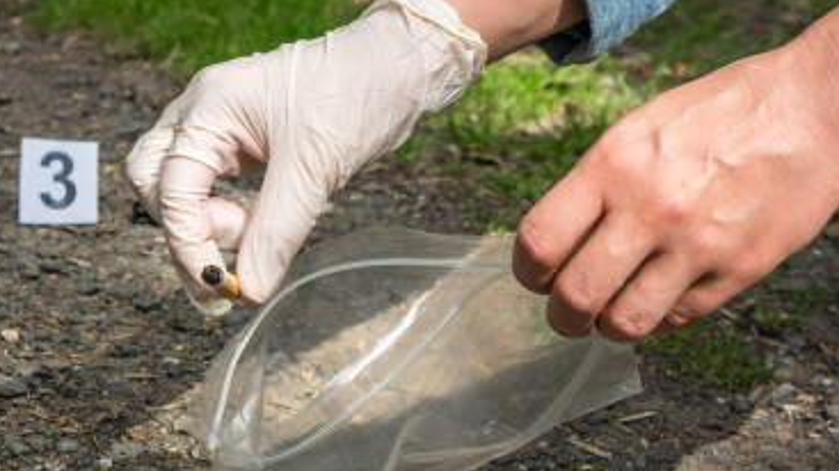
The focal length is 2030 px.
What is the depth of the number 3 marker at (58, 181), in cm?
117.9
